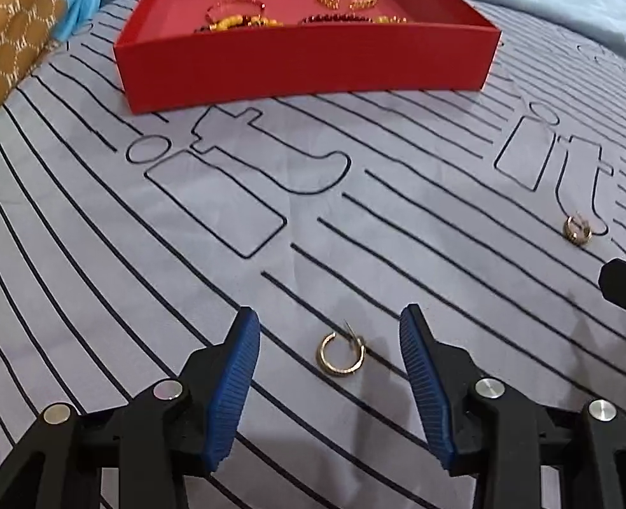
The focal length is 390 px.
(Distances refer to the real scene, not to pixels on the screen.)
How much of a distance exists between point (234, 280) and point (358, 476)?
0.090 meters

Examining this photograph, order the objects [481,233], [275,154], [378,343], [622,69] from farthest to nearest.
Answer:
[622,69], [275,154], [481,233], [378,343]

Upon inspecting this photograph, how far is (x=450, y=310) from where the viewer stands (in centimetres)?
15.4

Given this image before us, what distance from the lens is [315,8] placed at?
313 millimetres

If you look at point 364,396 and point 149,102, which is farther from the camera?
point 149,102

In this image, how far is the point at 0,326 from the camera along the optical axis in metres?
0.134

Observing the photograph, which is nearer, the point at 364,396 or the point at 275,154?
the point at 364,396

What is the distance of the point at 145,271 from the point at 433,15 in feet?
0.974

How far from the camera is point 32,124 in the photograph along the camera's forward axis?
0.680 feet

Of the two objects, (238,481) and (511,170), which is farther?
(511,170)

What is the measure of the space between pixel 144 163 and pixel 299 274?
106 millimetres

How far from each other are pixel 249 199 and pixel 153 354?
0.273ft

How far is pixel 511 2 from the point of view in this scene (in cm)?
35.7

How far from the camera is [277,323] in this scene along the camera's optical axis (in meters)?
0.149

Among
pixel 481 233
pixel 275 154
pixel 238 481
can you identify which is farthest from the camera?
pixel 275 154

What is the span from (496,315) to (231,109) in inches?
7.18

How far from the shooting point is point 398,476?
0.118m

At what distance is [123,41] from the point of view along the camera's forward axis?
186mm

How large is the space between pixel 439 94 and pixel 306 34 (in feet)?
0.334

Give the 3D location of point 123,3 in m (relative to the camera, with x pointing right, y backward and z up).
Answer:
(-0.212, -0.326, 0.267)

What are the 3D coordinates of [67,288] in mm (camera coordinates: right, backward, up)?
(-109, -149, -18)

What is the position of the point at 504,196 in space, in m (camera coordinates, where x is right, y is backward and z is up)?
(0.102, -0.189, 0.029)

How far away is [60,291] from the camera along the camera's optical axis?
14.7 cm
